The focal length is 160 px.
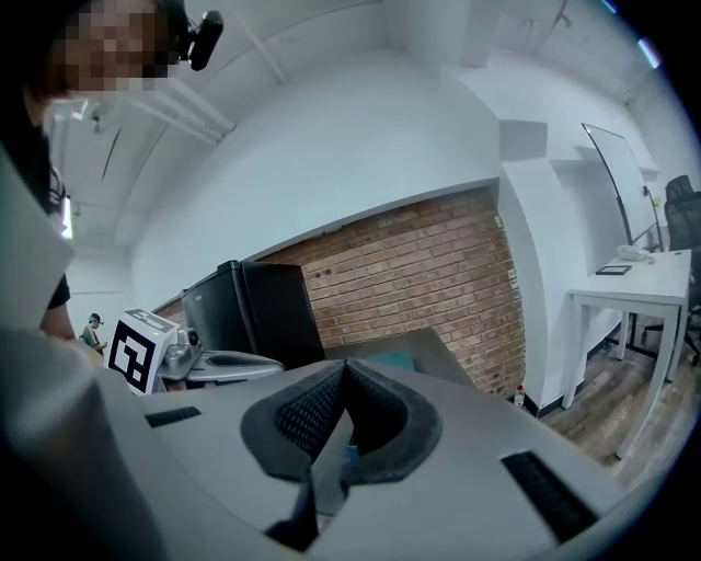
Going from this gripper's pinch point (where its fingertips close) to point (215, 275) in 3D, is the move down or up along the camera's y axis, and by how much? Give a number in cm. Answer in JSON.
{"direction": "up", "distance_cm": 5.6}

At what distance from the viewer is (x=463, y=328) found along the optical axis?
0.789 metres

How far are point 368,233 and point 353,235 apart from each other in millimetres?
90

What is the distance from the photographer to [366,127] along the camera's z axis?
2.580 feet

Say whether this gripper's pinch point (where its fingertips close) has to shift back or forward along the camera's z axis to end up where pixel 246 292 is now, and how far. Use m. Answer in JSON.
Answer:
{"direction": "forward", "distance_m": 0.338}

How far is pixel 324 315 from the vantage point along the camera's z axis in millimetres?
978

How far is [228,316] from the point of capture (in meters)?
0.422

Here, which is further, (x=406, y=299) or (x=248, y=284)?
(x=406, y=299)

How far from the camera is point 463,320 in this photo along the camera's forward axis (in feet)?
2.593

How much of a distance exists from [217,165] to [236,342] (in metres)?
1.635

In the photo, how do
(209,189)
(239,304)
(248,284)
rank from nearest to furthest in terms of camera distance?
(239,304), (248,284), (209,189)

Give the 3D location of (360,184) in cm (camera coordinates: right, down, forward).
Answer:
(5.7, -47.9, 79.3)

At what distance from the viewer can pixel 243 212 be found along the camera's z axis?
0.979m

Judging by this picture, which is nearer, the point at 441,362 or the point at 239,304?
the point at 239,304

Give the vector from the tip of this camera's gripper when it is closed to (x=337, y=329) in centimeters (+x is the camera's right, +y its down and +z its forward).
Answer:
(-6.5, 26.0, 85.1)

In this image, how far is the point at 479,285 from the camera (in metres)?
0.774

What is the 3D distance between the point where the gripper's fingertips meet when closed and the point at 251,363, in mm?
153

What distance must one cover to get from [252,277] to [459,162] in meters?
1.084

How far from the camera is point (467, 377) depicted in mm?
360

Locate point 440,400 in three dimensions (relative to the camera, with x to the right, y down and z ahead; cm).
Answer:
(3.5, 4.8, 5.1)

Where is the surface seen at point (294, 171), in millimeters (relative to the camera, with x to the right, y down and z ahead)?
(-343, -647, 889)

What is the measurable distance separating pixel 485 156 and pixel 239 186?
1.599 m

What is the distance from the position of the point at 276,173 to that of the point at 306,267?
652 mm

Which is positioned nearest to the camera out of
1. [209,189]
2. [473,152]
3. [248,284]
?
[248,284]

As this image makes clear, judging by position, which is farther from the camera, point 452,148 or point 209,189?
point 209,189

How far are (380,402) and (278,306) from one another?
563 mm

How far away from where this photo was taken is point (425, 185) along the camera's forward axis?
0.718 metres
